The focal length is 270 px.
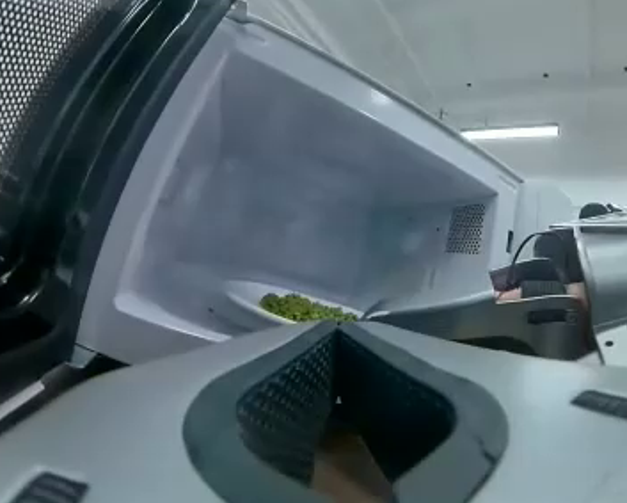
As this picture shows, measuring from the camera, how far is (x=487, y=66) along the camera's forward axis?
2.440 meters

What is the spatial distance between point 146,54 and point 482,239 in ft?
1.003

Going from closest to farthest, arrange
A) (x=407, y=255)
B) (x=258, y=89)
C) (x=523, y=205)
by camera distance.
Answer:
(x=258, y=89), (x=523, y=205), (x=407, y=255)

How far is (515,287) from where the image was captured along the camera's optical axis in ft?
0.348

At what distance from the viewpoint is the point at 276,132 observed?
265 mm

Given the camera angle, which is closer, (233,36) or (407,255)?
(233,36)

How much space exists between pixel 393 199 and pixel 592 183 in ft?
14.457

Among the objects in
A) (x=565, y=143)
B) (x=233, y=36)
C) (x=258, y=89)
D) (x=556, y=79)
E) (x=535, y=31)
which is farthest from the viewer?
(x=565, y=143)

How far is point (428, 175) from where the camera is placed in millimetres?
240

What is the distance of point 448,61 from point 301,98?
12.319 ft

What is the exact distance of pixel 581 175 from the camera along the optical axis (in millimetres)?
2649

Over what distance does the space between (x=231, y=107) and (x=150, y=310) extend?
0.178 m

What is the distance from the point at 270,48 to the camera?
0.497 ft

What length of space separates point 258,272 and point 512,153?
179.54 inches

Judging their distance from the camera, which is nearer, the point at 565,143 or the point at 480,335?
the point at 480,335

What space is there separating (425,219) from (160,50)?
0.328 meters

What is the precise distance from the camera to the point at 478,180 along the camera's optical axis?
0.222m

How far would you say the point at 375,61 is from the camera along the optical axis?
2.676m

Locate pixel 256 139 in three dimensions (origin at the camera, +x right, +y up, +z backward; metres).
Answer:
(-0.073, 0.136, -0.310)

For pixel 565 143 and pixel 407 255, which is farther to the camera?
pixel 565 143

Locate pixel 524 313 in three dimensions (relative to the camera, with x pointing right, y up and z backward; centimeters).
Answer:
(8.7, -3.1, -9.6)

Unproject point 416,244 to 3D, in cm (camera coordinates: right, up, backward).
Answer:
(13.5, 0.6, -33.9)

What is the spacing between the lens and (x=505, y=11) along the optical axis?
164.1 cm
